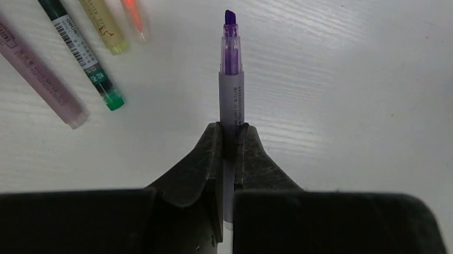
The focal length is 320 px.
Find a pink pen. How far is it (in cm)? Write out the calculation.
Pixel: (4, 37)
Edge pixels: (19, 73), (37, 56)
Span in pixels = sqrt((37 - 19)^2 + (73 - 56)^2) = 25 px
Real span ≈ 1.3 cm
Depth = focal length * real span / span in pixels = 320 * 1.3 / 25 = 16.6 cm
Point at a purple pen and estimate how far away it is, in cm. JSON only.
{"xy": [231, 69], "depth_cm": 13.4}
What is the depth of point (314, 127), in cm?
23.5
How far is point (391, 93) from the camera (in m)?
0.24
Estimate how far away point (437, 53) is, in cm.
24.6
